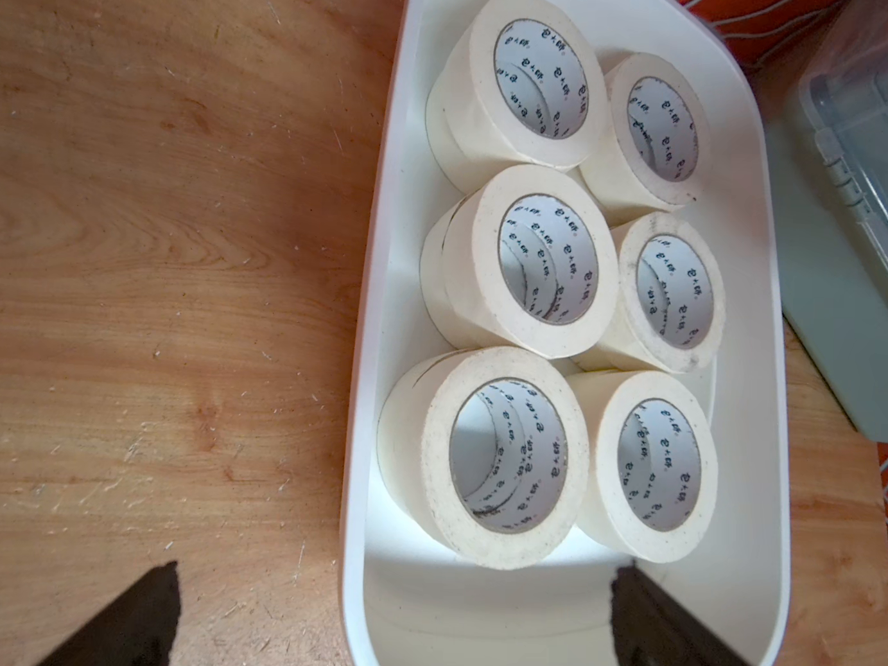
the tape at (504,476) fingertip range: 21.6 cm
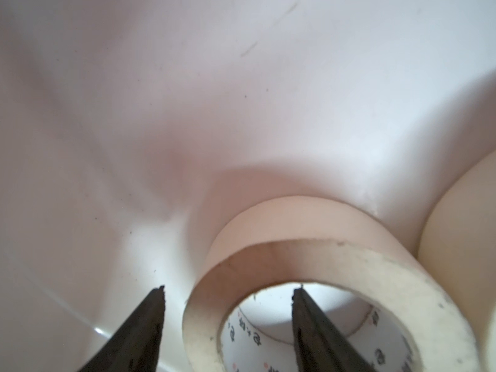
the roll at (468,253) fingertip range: 9.7 cm
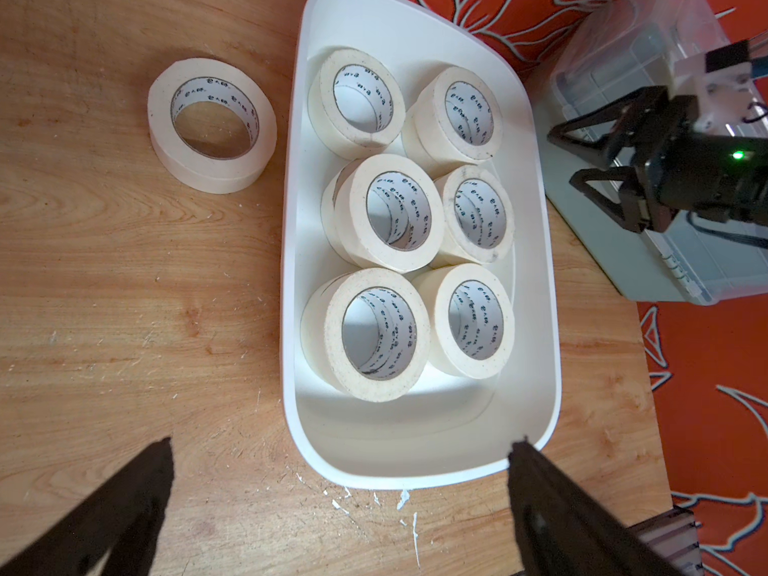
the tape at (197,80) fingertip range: 34.1 cm
